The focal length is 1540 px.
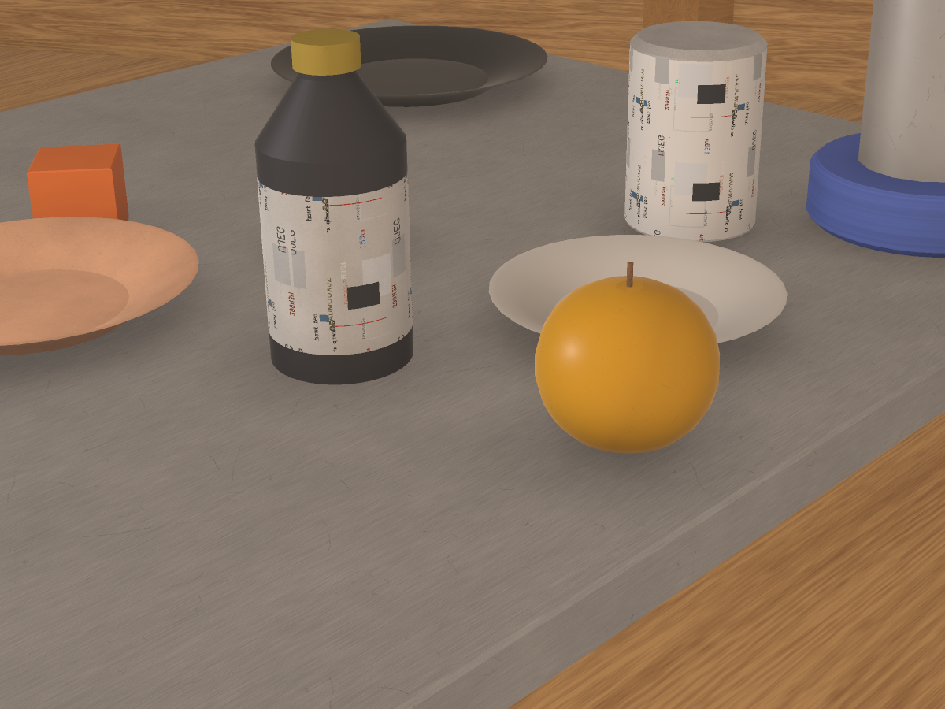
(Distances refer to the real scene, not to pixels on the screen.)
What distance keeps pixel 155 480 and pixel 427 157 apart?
16.84 inches

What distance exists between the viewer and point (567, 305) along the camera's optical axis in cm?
62.7

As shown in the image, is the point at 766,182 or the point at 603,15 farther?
the point at 603,15

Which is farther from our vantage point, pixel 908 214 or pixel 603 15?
pixel 603 15

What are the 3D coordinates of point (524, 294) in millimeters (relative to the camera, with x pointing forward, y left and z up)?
(768, -26, 30)

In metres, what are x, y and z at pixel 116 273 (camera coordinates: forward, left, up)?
(0.816, 0.188, 0.043)

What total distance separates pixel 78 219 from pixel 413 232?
0.19m

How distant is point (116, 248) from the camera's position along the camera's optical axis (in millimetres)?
831

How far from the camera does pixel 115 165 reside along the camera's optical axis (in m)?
0.86

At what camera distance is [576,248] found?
813mm

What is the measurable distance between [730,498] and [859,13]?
11.473 ft

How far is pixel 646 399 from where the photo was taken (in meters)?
0.60

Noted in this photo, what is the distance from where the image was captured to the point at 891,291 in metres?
0.80

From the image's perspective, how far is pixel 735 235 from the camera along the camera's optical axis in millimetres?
856

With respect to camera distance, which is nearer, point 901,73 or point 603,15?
point 901,73

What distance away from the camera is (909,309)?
77.4 cm

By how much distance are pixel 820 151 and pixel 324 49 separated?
35.4 cm
